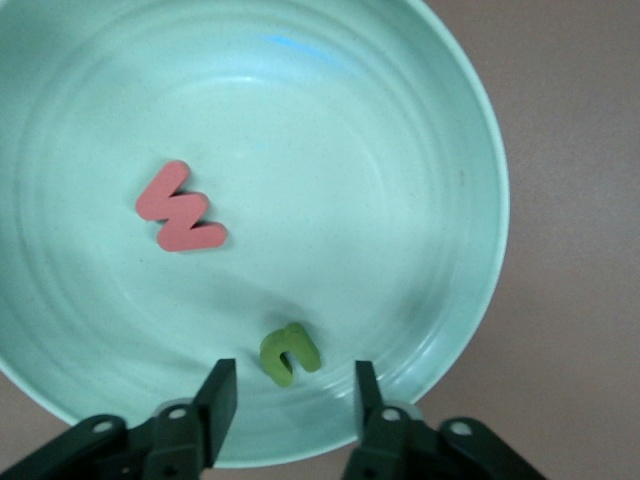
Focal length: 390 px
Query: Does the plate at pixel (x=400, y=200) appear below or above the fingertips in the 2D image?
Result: above
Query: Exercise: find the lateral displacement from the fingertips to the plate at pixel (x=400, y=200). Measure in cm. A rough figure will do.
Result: right by 4
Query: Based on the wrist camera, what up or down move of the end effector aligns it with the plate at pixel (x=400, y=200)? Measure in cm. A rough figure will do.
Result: up by 8
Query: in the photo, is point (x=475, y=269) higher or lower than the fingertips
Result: higher
